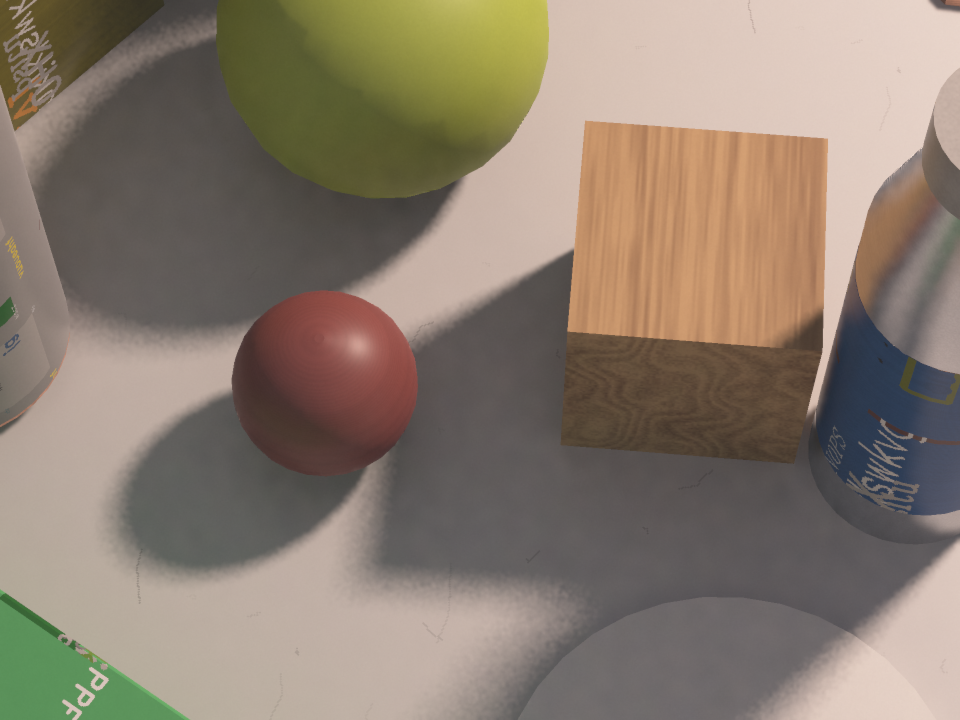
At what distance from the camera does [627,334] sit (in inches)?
19.19

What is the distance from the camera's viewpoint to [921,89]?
578 millimetres

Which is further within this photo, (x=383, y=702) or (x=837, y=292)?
(x=837, y=292)

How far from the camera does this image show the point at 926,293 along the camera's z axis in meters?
0.44

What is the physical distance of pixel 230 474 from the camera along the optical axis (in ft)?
1.74

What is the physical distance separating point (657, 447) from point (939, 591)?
0.07 m

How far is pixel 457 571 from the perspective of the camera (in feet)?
1.70

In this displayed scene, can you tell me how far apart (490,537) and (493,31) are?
109 millimetres

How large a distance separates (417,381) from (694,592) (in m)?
0.07

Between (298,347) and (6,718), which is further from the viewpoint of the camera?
(298,347)

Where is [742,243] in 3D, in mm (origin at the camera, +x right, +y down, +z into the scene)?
(54, -24, 498)

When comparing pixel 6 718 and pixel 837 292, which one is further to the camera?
pixel 837 292

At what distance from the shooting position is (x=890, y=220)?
44.3 cm

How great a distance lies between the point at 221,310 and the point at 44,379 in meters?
0.04

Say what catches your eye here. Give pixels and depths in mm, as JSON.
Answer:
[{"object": "block", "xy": [695, 291], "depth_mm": 492}]

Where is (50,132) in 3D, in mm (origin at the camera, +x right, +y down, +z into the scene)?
(-102, -54, 573)

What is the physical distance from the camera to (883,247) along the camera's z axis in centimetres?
44.5

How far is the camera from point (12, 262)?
19.32 inches
